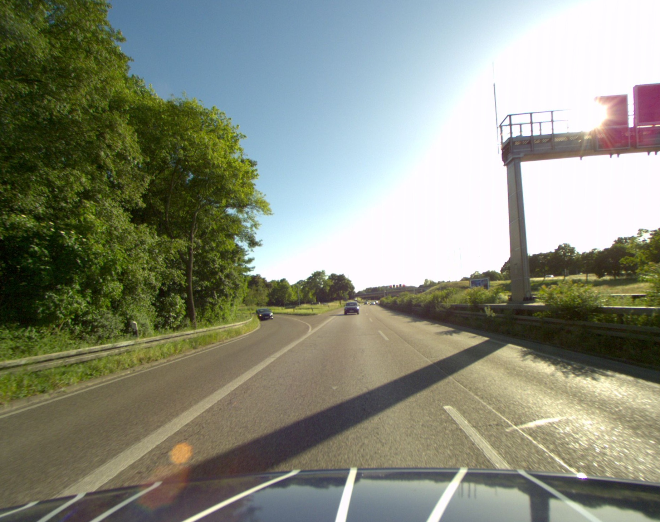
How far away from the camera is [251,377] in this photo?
24.4 ft

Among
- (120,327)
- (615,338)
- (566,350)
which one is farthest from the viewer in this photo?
(120,327)

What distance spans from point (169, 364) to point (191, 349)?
85.7 inches

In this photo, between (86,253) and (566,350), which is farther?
(86,253)

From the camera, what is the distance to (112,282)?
11707mm

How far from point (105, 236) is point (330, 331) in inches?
432

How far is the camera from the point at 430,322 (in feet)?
67.8

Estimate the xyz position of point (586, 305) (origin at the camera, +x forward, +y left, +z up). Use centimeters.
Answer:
(819, -693, -119)

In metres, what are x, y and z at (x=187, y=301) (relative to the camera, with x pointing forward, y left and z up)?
(20.74, 8.75, -2.60)

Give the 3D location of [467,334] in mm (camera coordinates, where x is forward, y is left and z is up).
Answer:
(13778, -6130, -3255)

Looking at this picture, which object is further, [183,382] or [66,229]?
[66,229]

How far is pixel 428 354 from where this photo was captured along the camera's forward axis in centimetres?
929

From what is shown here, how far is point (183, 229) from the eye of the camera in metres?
21.7

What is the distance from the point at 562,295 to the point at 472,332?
4.48 m

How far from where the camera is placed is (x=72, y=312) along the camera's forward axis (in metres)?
10.5

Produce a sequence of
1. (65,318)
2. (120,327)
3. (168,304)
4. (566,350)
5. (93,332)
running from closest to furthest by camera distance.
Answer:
(566,350) < (65,318) < (93,332) < (120,327) < (168,304)

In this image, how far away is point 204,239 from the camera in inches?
934

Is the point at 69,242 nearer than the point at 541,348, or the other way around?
the point at 541,348

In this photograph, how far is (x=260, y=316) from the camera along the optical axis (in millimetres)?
39785

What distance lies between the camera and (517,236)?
1391 cm

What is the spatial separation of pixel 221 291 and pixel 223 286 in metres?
0.50

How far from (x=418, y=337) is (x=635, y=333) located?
7.42m

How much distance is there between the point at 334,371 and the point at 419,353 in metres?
3.28
